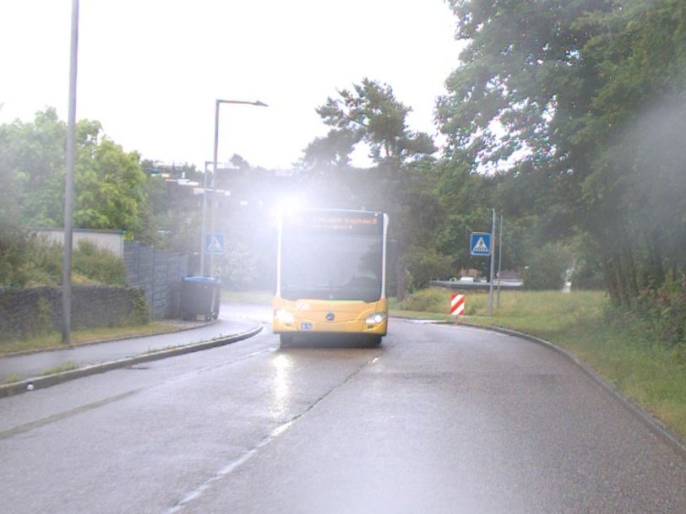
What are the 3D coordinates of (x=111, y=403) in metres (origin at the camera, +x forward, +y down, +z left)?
(16.41, 1.62, 2.66)

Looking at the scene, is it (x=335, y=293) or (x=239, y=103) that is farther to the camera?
(x=239, y=103)

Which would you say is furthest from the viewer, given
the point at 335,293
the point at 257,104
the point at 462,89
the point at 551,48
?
the point at 257,104

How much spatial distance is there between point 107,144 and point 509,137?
1880 cm

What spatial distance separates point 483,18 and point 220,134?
824 inches

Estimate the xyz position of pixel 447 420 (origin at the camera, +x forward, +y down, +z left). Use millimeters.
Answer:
(14453, 1655, -1106)

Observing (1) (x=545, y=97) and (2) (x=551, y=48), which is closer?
(1) (x=545, y=97)

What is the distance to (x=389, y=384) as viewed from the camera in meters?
19.6

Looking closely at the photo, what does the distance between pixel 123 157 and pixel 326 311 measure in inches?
779

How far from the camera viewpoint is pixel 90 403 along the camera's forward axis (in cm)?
1648

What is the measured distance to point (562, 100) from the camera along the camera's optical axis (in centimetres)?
3426

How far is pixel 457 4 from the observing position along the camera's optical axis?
1397 inches

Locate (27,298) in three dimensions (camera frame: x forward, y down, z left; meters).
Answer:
(26.32, 0.73, 5.76)

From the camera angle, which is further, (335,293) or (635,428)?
(335,293)

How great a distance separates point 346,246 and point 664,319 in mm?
7975

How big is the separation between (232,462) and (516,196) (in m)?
24.6

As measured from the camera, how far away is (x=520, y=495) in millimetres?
9399

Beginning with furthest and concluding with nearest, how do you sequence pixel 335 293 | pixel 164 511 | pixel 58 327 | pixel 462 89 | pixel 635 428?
pixel 462 89, pixel 335 293, pixel 58 327, pixel 635 428, pixel 164 511

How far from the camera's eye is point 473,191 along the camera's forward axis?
3890 cm

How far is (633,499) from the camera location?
9237mm

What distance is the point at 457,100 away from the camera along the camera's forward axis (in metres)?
34.2

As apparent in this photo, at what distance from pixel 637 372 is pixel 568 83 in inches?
760

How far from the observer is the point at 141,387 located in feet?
61.9
